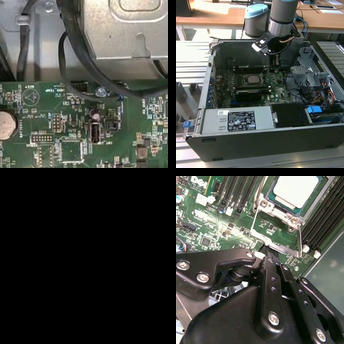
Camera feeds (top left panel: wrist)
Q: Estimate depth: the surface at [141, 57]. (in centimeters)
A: 12.9
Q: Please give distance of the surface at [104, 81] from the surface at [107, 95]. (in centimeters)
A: 5.3
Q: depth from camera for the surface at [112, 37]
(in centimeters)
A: 12.7
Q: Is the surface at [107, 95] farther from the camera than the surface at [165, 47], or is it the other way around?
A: surface at [107, 95]
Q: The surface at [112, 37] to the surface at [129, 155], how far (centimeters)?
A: 11.2
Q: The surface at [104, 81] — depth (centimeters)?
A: 15.8
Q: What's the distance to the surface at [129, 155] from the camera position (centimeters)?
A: 21.1
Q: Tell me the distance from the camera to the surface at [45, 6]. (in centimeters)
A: 21.7
